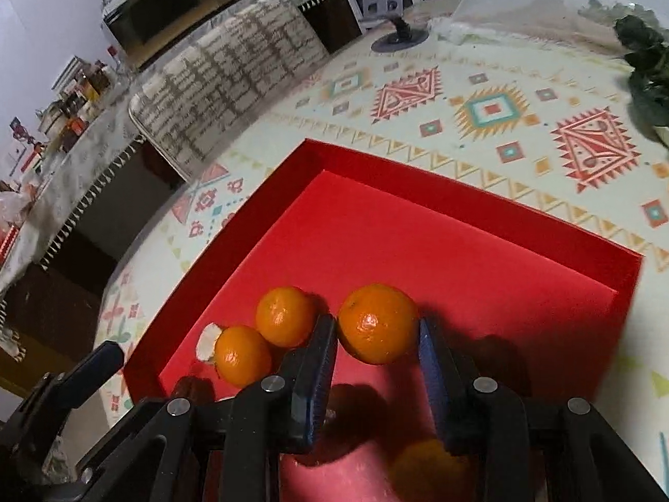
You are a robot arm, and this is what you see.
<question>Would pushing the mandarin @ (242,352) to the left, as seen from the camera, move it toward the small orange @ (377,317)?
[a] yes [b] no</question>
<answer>b</answer>
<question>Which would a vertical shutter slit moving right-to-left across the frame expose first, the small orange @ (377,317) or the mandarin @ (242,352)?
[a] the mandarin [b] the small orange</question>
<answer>b</answer>
